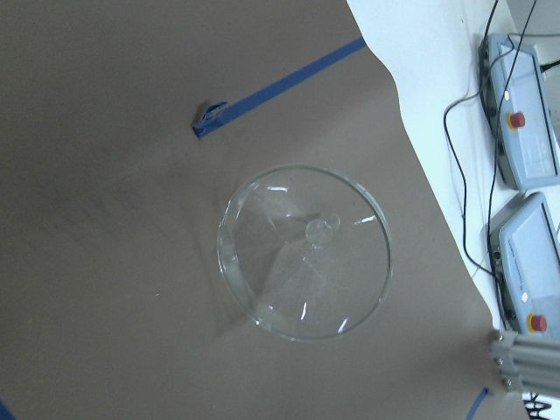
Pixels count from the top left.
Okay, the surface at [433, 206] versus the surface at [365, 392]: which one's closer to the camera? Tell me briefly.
Going with the surface at [365, 392].
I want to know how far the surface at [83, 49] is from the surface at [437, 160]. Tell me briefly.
Just about 55.0 centimetres.
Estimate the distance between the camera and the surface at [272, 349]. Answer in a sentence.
The depth is 29.9 centimetres.
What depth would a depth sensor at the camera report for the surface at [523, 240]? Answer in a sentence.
It's roughly 73.7 centimetres from the lens.
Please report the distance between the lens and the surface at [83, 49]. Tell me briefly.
Somewhere near 24.5 centimetres.
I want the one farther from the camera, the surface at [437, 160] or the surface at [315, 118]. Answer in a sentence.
It's the surface at [437, 160].
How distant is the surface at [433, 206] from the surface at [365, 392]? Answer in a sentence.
That's roughly 20.9 centimetres.
